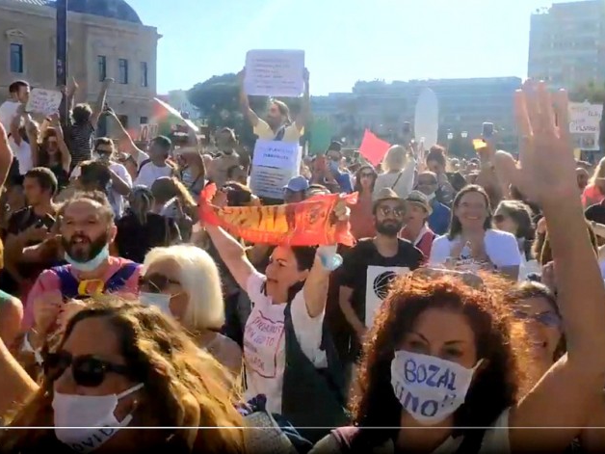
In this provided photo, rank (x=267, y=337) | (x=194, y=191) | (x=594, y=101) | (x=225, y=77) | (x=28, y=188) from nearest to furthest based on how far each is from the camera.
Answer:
(x=267, y=337) → (x=28, y=188) → (x=194, y=191) → (x=225, y=77) → (x=594, y=101)

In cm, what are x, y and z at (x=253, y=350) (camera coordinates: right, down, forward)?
(-21, 53, 342)

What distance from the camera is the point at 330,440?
215cm

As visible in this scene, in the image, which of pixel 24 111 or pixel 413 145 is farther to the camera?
pixel 413 145

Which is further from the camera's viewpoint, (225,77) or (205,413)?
(225,77)

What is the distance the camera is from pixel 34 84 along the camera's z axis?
25.1 meters

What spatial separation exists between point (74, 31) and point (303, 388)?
11.5 metres

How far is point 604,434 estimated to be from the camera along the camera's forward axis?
2450 millimetres

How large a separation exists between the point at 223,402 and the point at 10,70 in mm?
28700

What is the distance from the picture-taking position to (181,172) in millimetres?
8474

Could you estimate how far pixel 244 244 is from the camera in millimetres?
5075

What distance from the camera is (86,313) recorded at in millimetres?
2220

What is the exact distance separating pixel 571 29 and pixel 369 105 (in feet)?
57.0

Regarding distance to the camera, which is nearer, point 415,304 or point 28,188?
point 415,304

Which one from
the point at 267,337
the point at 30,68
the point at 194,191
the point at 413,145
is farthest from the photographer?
the point at 30,68

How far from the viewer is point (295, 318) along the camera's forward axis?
3.26 m

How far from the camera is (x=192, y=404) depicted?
7.04 ft

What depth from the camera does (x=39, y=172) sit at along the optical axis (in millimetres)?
5039

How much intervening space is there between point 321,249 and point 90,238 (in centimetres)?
112

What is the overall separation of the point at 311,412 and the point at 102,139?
5.49 metres

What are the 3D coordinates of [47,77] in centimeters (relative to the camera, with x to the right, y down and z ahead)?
(-867, -508, 2725)

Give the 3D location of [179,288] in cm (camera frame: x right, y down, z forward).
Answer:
(-51, 26, 330)

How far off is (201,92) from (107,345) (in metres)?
27.5
